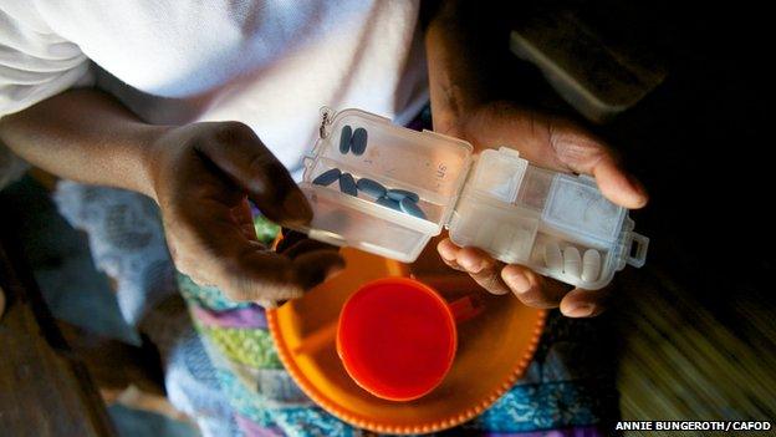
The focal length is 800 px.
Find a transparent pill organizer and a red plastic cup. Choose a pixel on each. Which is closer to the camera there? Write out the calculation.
Transparent pill organizer: pixel (460, 201), depth ≈ 44.6 cm
Red plastic cup: pixel (399, 338), depth ≈ 50.3 cm
Comparison: 44.6 < 50.3
Answer: transparent pill organizer
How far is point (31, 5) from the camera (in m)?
0.41
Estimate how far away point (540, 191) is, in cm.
45.0
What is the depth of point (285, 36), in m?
0.46
